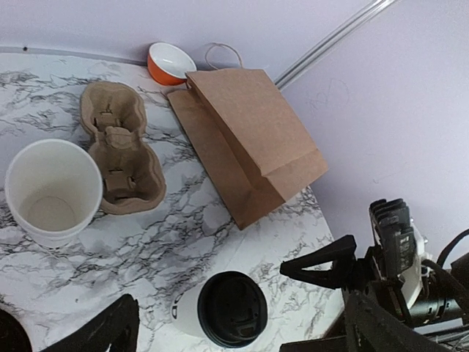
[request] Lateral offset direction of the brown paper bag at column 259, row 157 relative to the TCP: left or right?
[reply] Right
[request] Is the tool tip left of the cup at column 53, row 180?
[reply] No
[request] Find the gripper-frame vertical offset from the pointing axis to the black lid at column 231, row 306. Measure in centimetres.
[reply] Down: 12.8 centimetres
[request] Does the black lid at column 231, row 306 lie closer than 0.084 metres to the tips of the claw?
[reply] No
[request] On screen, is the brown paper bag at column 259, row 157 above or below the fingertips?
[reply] Above
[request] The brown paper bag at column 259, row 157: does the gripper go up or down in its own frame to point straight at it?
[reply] Down
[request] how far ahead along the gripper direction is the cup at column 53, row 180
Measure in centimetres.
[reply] Roughly 13.8 centimetres
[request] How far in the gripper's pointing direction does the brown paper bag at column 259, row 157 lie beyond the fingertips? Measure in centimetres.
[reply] Roughly 32.9 centimetres
